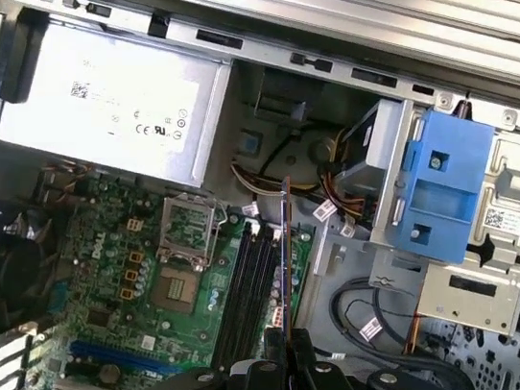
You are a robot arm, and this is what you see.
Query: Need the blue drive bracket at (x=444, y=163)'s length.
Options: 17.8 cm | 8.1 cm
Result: 8.1 cm
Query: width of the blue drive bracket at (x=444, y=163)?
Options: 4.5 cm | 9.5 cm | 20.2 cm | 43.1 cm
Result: 4.5 cm
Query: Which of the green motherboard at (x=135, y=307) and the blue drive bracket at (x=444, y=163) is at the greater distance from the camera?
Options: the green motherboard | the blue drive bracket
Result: the green motherboard
